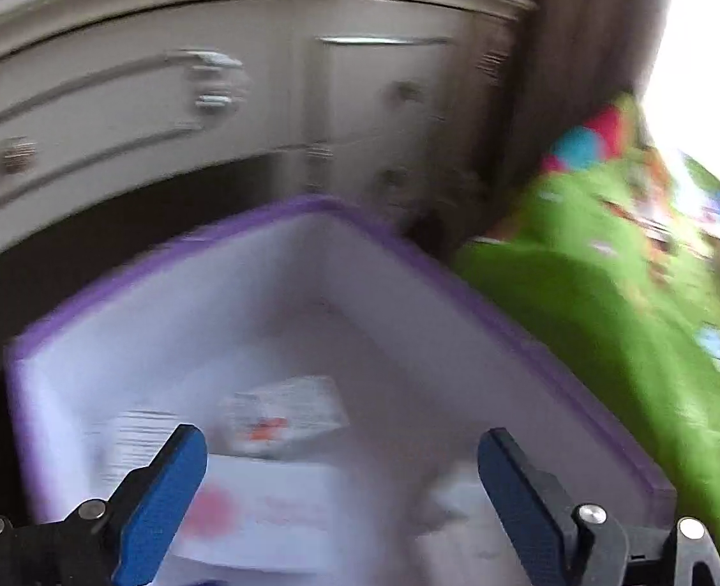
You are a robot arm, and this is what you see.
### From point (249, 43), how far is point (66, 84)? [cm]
Just about 14.9 centimeters.

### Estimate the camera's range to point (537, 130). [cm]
I'd estimate 50.4 centimeters.

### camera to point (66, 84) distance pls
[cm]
Its depth is about 19.6 centimeters.

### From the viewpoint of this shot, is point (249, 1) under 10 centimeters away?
no

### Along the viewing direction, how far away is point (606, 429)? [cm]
Close to 17.1 centimeters.

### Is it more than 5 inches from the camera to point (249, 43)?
yes

